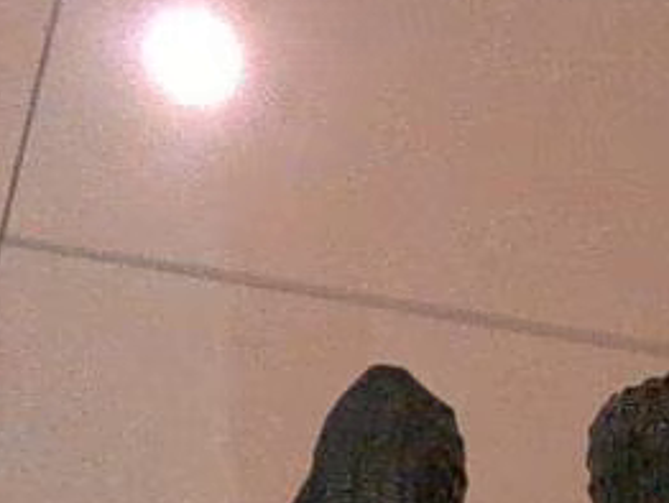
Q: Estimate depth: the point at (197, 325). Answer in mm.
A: Roughly 690 millimeters.
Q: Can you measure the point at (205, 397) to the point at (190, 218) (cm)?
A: Best guess: 12.1 centimeters.
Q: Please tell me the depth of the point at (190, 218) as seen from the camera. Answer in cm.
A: 71.0 centimeters from the camera.
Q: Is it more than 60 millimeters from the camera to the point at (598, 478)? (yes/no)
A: yes
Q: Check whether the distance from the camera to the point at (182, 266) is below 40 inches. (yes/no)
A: yes
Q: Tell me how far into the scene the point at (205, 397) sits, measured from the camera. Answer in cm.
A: The camera is 67.6 centimeters from the point at (205, 397).
